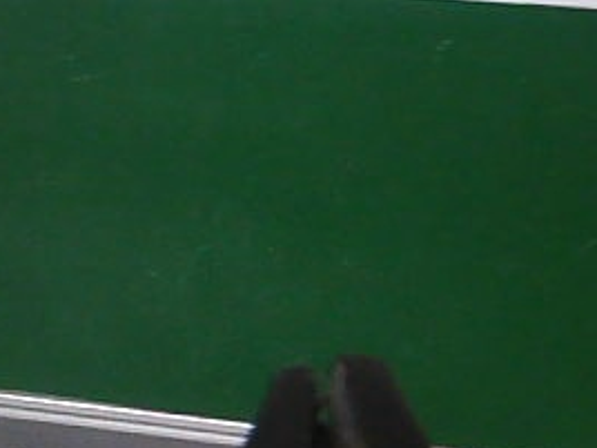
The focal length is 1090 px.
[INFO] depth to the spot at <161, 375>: 30.8 centimetres
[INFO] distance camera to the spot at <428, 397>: 30.0 centimetres
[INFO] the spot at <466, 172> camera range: 32.9 centimetres
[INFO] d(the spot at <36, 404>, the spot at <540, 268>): 14.6 centimetres
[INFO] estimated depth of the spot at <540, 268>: 31.4 centimetres
